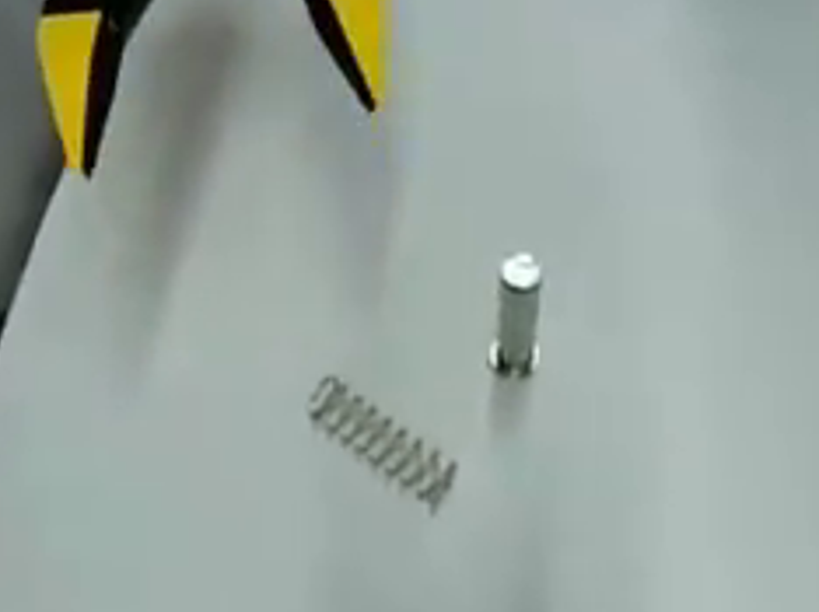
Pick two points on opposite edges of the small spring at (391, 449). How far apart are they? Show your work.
Actual span: about 5.6 cm
Edge pixels: (312, 391), (447, 491)
Span in pixels = sqrt((447 - 312)^2 + (491 - 391)^2) = 168 px
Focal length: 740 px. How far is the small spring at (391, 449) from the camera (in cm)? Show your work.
Depth = focal length * actual span / span in pixels = 740 * 5.6 / 168 = 24.7 cm
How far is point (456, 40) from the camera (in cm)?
31.3
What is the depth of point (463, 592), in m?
0.22
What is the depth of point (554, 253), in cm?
26.8
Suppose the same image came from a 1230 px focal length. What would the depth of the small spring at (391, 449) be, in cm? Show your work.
Depth = focal length * actual span / span in pixels = 1230 * 5.6 / 168 = 41.0 cm
